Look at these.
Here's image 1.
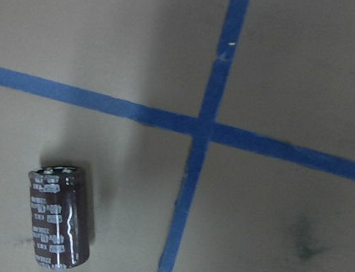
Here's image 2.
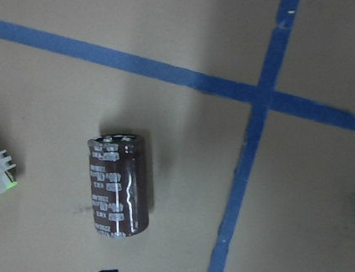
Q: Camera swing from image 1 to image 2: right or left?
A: Left.
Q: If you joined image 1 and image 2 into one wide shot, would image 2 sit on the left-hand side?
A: Yes.
